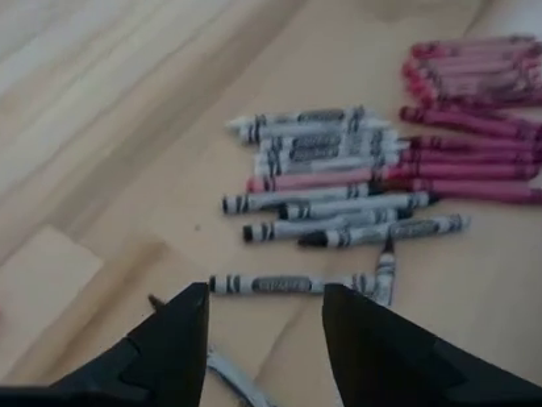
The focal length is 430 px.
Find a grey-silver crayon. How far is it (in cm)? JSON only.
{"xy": [263, 200], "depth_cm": 22.7}
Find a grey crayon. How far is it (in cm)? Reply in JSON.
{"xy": [313, 211], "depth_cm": 22.4}
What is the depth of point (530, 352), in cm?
19.6
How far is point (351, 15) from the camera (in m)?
0.317
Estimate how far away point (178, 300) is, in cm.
9.2
